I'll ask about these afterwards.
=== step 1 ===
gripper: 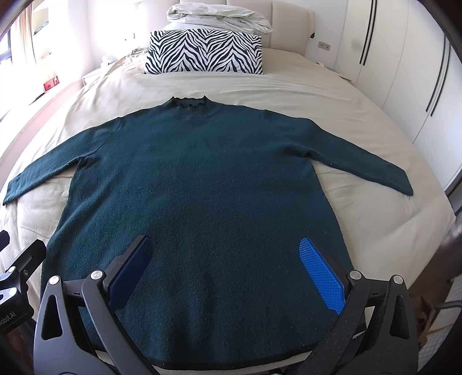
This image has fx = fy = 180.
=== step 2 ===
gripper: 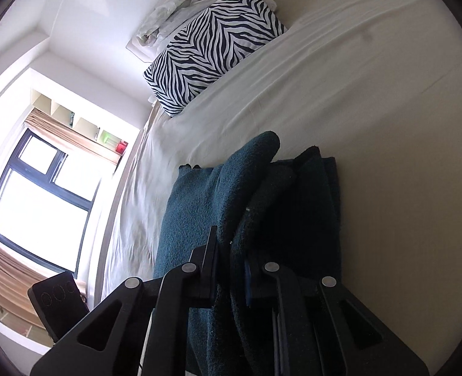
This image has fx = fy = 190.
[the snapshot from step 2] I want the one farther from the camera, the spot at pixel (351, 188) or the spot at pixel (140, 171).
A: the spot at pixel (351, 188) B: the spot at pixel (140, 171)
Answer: B
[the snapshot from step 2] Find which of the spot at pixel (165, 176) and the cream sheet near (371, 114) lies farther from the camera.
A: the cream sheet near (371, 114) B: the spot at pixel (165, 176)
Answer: B
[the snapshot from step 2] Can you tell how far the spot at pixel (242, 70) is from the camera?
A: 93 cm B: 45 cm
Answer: B
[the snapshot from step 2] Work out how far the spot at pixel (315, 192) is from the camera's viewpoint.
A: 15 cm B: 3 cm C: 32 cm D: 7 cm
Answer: A
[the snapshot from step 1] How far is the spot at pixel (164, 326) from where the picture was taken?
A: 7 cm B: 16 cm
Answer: B
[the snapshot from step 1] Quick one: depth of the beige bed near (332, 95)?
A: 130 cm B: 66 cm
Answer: B
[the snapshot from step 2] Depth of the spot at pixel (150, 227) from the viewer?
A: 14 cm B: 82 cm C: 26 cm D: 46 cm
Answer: D
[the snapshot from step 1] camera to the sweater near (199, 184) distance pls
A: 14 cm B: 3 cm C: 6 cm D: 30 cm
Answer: D
